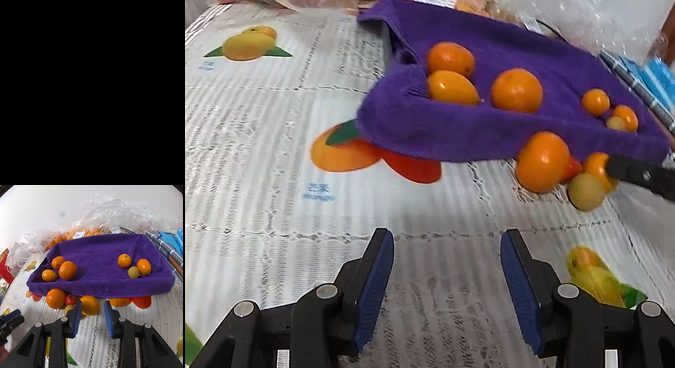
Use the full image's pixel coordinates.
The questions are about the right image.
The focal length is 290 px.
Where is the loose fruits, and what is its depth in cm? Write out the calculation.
Location: (544, 161)
Edge pixels: (526, 189), (562, 140)
Apparent size = sqrt((562 - 526)**2 + (189 - 140)**2) = 61 px
Real size ~ 4.0 cm
Distance from the camera = focal length * real size / apparent size = 290 * 4.0 / 61 = 19.0 cm
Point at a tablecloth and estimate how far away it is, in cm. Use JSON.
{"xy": [240, 142], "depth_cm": 14.6}
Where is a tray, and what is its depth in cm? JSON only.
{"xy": [483, 119], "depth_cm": 17.4}
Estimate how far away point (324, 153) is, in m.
0.162
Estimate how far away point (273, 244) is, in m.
0.115
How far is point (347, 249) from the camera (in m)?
0.128
